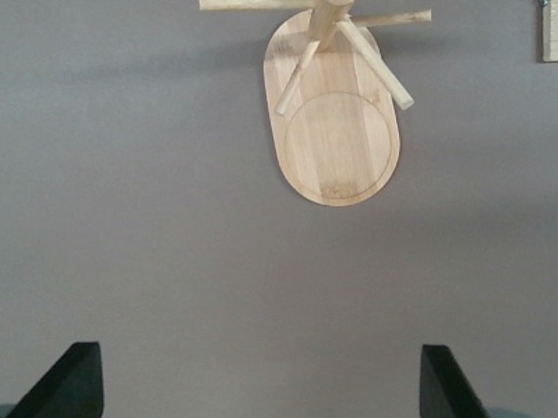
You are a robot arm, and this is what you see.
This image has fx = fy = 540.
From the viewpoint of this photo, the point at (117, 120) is 61 centimeters away.
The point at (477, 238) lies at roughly 62 centimeters from the camera.
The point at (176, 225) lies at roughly 63 centimeters from the camera.
